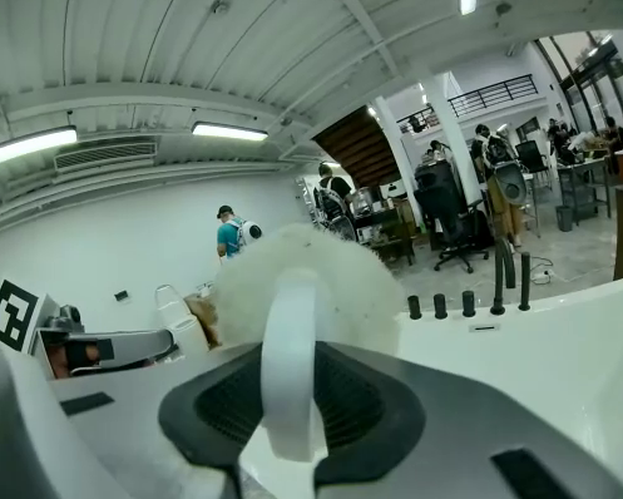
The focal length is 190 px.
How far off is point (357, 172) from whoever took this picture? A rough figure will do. 445 cm.
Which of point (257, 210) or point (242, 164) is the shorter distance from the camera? Point (242, 164).
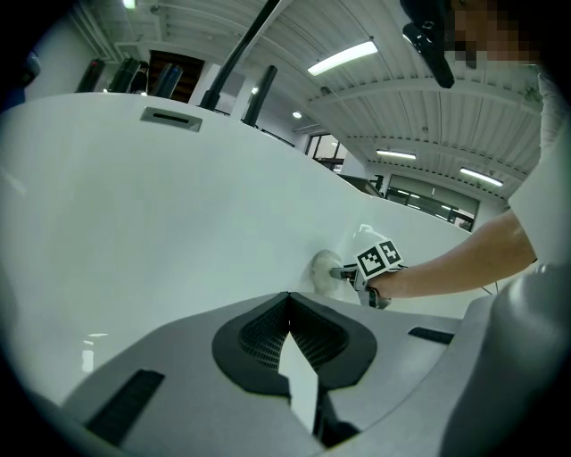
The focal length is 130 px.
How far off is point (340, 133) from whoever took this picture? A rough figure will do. 351 cm.
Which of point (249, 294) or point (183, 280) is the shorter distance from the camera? Point (183, 280).
